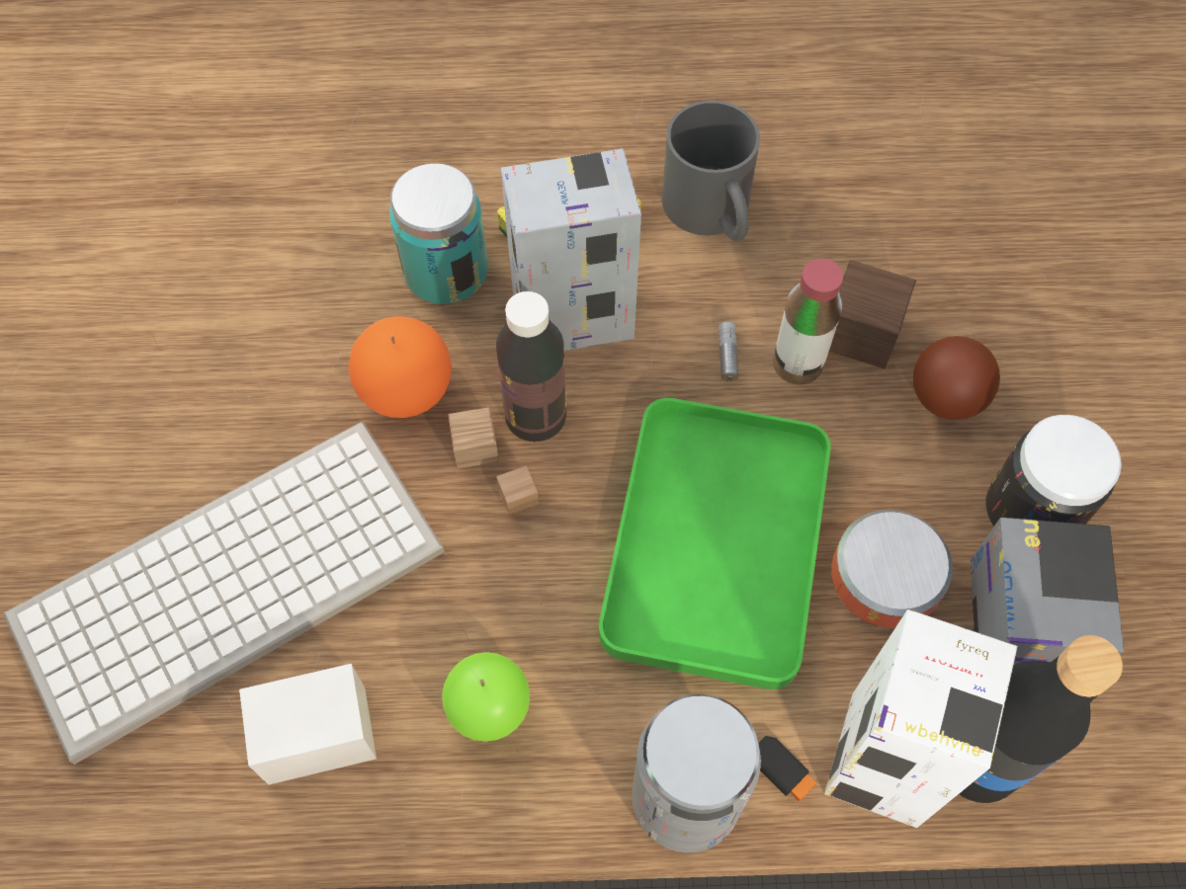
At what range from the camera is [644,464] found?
1002 mm

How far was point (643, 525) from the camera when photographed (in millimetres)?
977

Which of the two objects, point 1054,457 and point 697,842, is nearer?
point 697,842

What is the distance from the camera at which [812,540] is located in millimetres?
966

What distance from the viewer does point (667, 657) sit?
0.91 metres

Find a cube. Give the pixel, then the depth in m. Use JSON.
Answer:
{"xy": [871, 313], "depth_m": 1.005}

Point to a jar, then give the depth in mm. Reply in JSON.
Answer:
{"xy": [1057, 473], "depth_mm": 893}

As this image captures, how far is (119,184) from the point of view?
1.13 metres

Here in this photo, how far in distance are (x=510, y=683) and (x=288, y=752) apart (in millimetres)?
155

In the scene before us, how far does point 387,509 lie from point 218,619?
0.15 m

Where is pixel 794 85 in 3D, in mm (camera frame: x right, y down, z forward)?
(190, -339, 1188)

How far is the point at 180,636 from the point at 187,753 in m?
0.08

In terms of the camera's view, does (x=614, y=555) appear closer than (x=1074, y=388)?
Yes

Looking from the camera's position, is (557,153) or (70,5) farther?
(70,5)

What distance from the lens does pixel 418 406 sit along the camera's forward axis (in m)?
0.98

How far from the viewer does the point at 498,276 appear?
3.571 ft

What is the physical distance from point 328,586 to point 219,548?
90 mm

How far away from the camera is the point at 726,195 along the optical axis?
1.06 m

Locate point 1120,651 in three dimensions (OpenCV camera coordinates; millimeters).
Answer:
(356, 140, 851)
